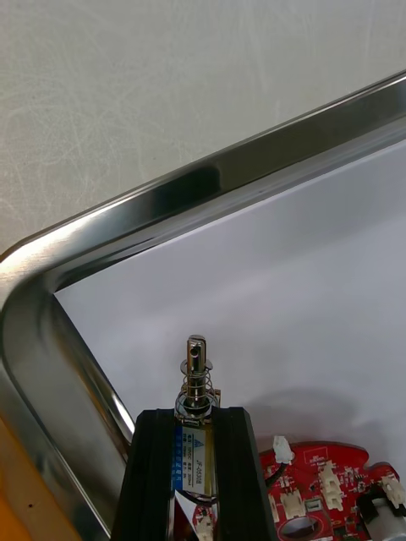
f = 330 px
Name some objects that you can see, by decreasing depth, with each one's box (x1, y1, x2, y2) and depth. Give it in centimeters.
- red circuit board: [260, 442, 398, 541]; 13.6 cm
- white paper sheet: [58, 144, 406, 482]; 13.4 cm
- silver metal tray: [0, 74, 406, 540]; 12.0 cm

